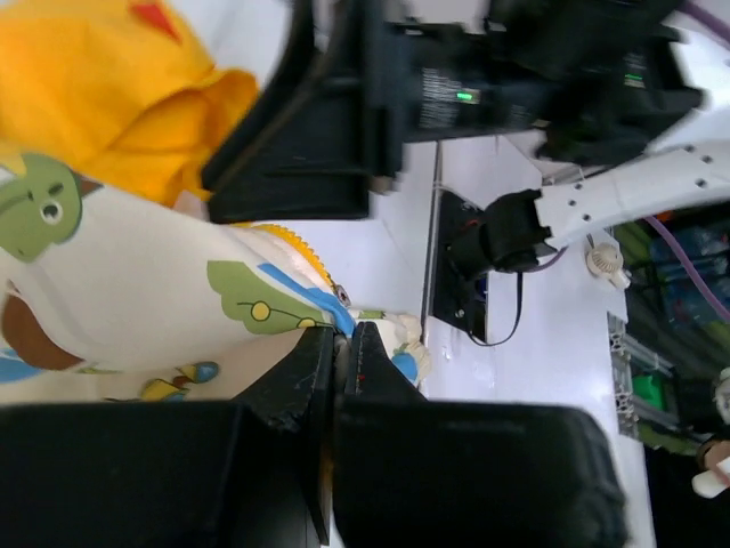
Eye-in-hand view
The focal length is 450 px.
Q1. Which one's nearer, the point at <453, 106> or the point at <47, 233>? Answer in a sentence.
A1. Of the point at <453, 106> and the point at <47, 233>, the one in front from the camera's view is the point at <47, 233>.

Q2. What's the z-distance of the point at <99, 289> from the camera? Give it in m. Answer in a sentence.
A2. The z-distance from the camera to the point at <99, 289> is 0.133 metres.

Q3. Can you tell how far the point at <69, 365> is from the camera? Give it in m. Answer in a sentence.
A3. Measured from the camera, the point at <69, 365> is 0.137 metres away.

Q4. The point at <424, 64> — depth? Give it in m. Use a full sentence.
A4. The distance from the camera to the point at <424, 64> comes out to 0.223 metres.

